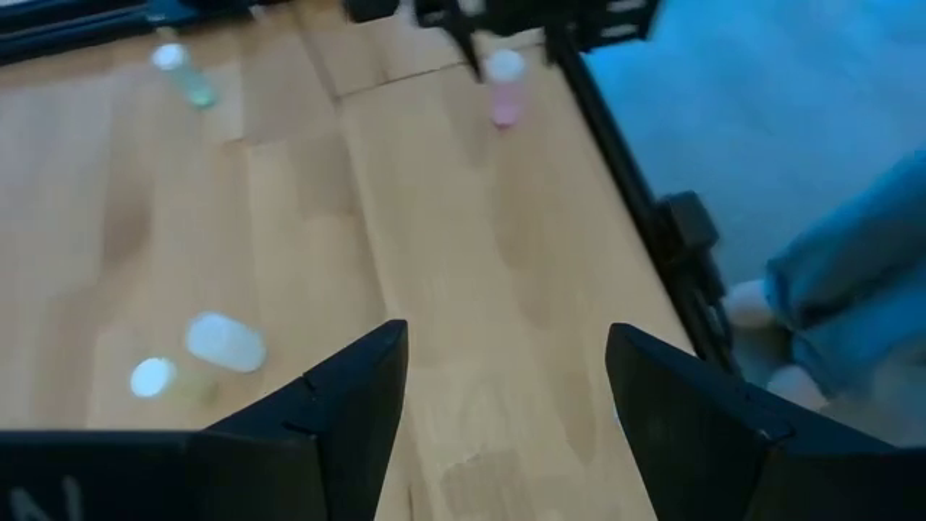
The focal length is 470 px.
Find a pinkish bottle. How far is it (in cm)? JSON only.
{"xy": [507, 65], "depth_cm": 35.0}
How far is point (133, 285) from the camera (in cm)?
41.5
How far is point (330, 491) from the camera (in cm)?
6.3
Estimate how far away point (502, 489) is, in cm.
29.2
